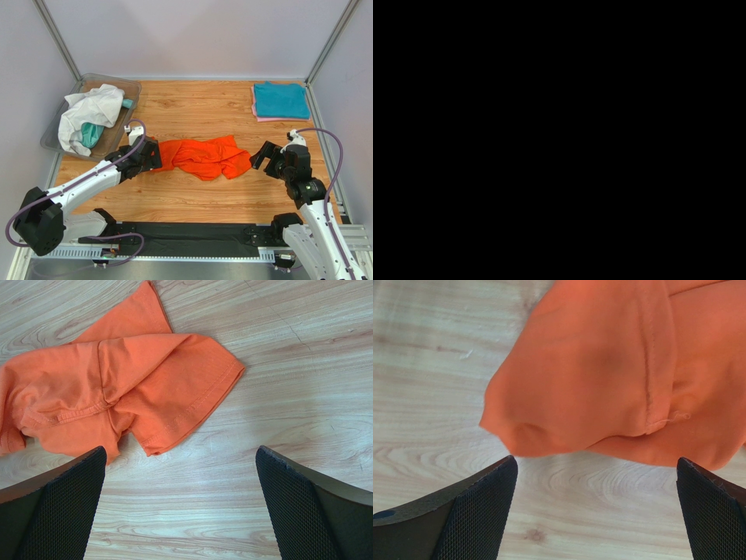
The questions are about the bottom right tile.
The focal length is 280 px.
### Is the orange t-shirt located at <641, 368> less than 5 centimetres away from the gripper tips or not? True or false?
false

